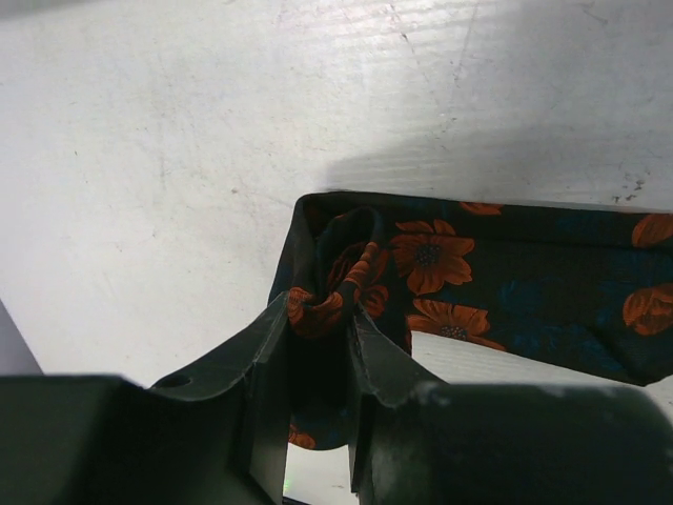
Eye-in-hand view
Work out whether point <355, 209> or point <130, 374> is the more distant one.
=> That's point <130, 374>.
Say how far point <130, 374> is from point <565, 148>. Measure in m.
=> Somewhere around 0.356 m.
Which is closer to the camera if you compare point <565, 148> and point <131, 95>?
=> Point <565, 148> is nearer.
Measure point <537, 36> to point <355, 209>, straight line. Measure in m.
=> It's about 0.089 m.
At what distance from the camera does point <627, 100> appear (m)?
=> I'd estimate 0.140 m.
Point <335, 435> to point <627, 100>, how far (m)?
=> I get 0.152 m.
